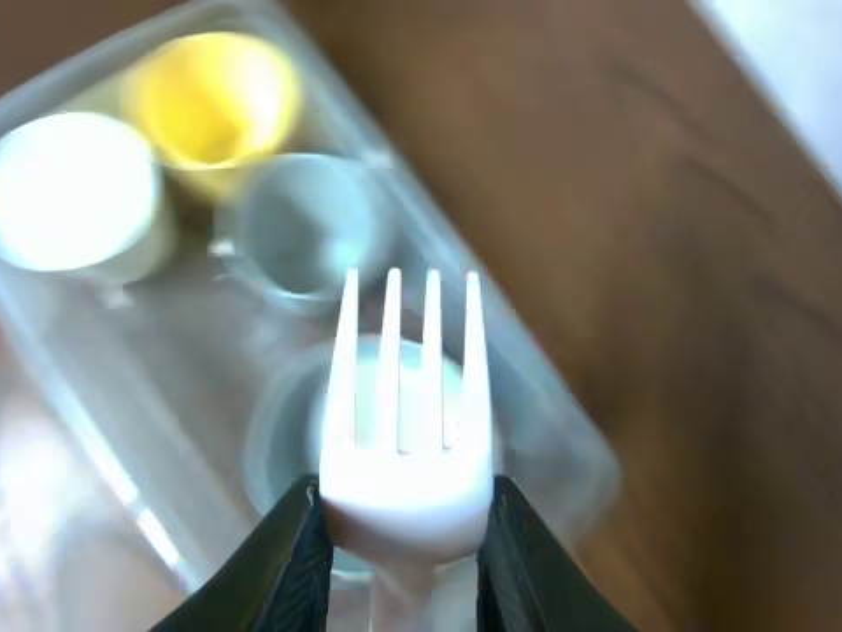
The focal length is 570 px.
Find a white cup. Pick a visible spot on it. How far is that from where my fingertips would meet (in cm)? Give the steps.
Where the fingertips would meet: pixel (397, 523), depth ≈ 9.5 cm
White cup: pixel (71, 213), depth ≈ 27.4 cm
Forward = object depth − fingertip depth = 27.4 − 9.5 = 17.9 cm
Right of the fingertips ≈ -15.8 cm
Down from the fingertips ≈ -8.4 cm
Straight-line distance = √(forward² + right² + down²) = √(17.9² + (-15.8)² + (-8.4)²) = 25.3 cm
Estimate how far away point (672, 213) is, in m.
0.41
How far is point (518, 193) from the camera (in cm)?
39.8
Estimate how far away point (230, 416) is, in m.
0.35
